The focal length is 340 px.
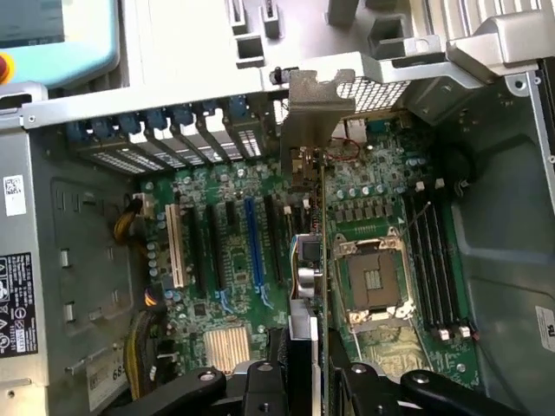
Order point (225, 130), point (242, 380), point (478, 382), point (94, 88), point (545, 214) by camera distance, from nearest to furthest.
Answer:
1. point (242, 380)
2. point (545, 214)
3. point (225, 130)
4. point (478, 382)
5. point (94, 88)

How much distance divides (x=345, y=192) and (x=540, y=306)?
0.617ft

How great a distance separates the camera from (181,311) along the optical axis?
14.04 inches

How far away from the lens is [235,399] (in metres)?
0.09

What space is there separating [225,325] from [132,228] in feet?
0.46

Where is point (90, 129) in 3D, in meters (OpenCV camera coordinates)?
(-0.142, -0.063, 0.259)

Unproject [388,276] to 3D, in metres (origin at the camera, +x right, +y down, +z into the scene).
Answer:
(0.114, 0.067, 0.350)

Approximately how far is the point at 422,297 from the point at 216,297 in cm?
20.9

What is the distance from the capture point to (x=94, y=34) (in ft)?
1.22

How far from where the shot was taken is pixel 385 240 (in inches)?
13.83

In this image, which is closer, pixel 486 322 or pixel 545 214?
pixel 545 214

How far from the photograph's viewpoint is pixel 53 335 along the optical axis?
0.725 feet

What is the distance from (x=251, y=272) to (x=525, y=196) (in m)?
0.24

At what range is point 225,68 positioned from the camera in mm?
395

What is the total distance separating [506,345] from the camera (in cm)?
28.9

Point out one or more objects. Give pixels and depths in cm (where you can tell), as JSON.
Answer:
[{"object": "gpu", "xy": [317, 252]}, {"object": "processor socket", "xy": [374, 282], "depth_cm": 35.0}]

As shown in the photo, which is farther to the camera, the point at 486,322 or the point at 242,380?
the point at 486,322

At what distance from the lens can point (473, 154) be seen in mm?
299
